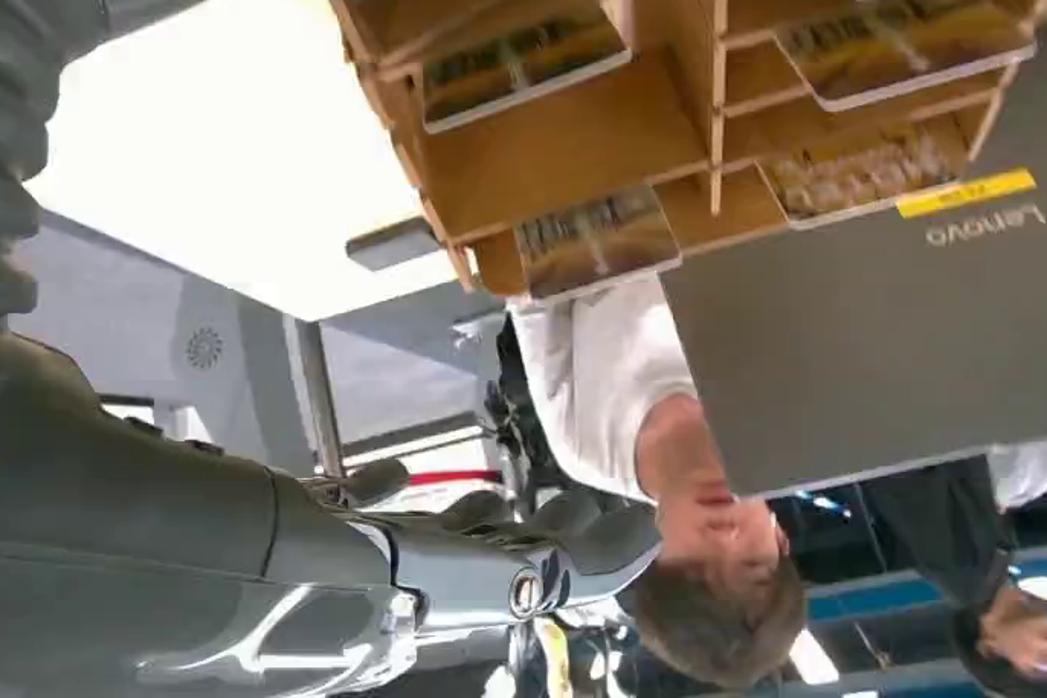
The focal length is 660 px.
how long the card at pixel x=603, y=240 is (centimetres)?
5.4 centimetres or so.
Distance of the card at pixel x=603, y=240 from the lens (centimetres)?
About 24.1 centimetres from the camera.
